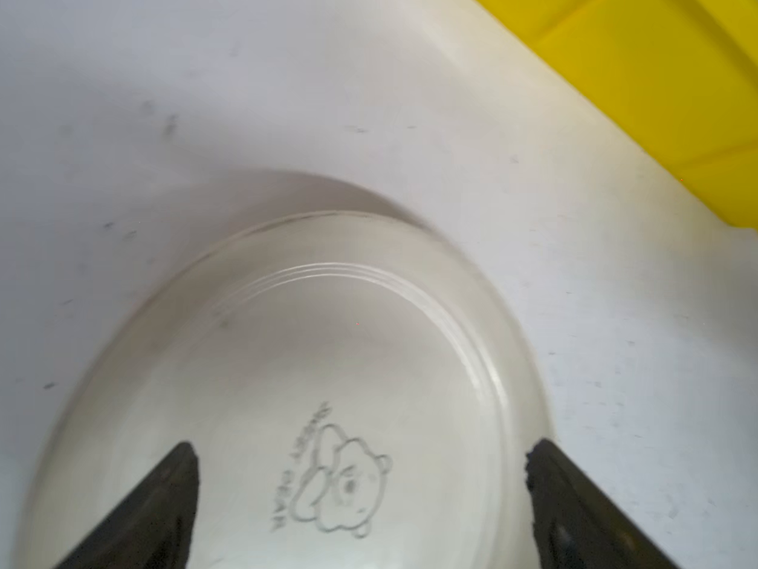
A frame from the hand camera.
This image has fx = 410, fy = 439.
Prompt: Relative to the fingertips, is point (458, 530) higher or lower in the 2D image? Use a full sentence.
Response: Point (458, 530) is lower in the 2D image.

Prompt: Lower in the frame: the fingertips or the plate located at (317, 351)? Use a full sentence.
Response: The fingertips are lower in the frame.

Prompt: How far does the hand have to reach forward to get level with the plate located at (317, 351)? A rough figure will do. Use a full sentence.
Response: Ignoring sideways offset, the plate is ahead of the fingertips along the tool axis by 7 centimetres.

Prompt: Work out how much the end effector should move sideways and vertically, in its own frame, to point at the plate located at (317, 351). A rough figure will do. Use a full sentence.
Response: To center the plate located at (317, 351) on the tool axis, the gripper moves 2 centimetres to the left and 4 centimetres down.

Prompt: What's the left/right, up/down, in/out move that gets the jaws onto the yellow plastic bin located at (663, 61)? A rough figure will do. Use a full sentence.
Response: Your fingertips get to the yellow plastic bin if you move the hand 18 centimetres to the right, 6 centimetres up and 19 centimetres forward.

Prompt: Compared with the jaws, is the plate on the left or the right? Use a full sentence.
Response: To grasp the plate, the jaws have to slide left.

